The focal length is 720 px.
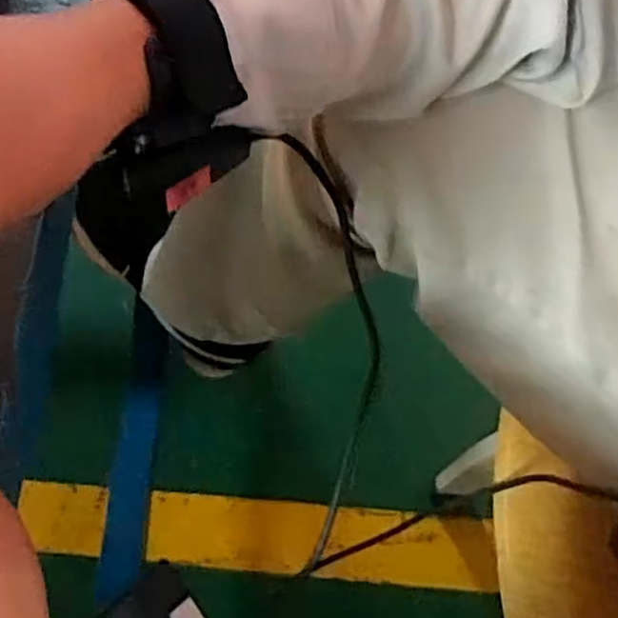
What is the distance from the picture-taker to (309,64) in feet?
0.856

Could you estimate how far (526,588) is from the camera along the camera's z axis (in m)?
0.521

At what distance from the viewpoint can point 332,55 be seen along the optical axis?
26.2 cm

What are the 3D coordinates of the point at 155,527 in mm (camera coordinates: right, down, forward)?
(-184, 254, 873)

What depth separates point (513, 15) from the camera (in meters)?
0.289

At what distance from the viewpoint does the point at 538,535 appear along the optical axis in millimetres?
539

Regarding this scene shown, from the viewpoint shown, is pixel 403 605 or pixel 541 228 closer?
pixel 541 228

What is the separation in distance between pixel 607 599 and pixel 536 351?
0.630 feet

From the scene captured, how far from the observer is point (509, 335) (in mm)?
430

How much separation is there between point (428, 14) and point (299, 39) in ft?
0.190

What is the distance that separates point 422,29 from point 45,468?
2.537 ft

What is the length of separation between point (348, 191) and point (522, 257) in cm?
9.4

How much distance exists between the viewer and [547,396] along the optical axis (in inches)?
17.77

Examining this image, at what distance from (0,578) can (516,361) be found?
0.332 meters

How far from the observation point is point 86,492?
2.914 feet

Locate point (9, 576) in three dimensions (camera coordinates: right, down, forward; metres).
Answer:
(-0.074, 0.065, 0.178)

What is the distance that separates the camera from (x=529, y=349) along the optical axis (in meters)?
0.431

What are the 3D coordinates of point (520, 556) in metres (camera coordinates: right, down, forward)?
(0.137, 0.162, 0.533)

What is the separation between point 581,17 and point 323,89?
10.9 cm
